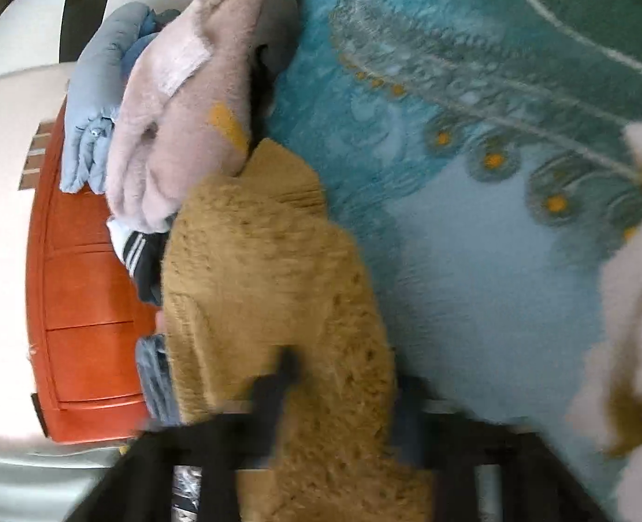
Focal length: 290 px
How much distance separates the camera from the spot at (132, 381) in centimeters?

80.8

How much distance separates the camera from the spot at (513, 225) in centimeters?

9.0

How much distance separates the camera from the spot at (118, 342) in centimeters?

82.2

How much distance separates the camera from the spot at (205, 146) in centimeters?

21.6

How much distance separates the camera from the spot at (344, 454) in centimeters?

8.9

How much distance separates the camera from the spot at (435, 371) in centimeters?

11.8

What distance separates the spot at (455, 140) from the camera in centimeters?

10.8

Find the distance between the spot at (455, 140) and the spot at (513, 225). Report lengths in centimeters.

4.6

